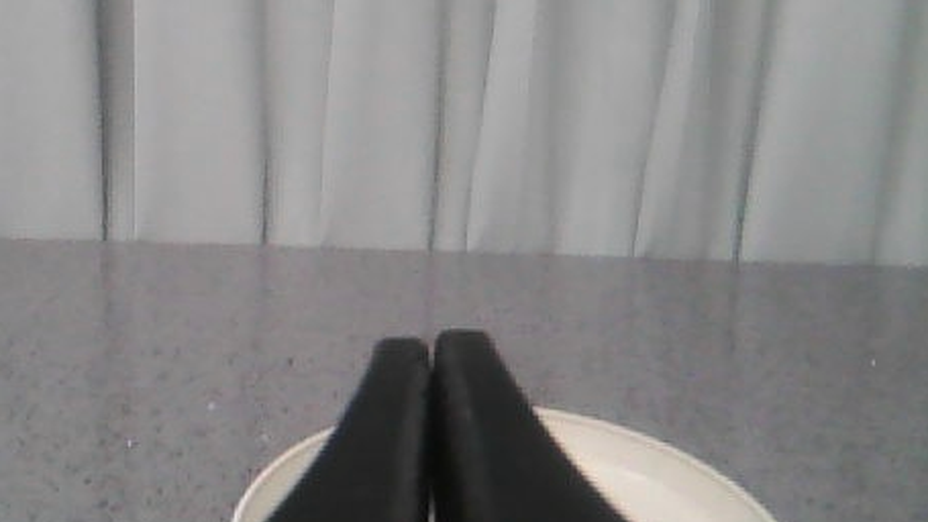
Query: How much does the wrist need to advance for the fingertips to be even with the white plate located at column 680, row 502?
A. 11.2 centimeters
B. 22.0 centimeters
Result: B
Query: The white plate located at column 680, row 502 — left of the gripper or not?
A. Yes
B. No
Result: B
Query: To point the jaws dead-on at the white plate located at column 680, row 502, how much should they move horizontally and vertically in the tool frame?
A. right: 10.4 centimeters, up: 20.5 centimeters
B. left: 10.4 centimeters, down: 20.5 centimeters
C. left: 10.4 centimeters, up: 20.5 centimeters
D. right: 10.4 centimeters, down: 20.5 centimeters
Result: D
